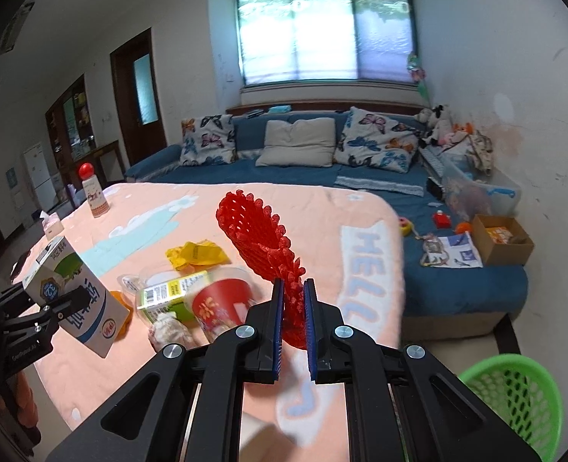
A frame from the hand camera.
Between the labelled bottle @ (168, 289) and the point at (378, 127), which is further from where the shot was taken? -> The point at (378, 127).
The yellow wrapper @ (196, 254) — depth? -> I'd say 35.0cm.
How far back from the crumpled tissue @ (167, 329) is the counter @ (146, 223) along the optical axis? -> It's 31.8cm farther away.
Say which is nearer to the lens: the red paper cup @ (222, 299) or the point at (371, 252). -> The red paper cup @ (222, 299), I think.
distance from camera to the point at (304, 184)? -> I'd estimate 143.5cm.
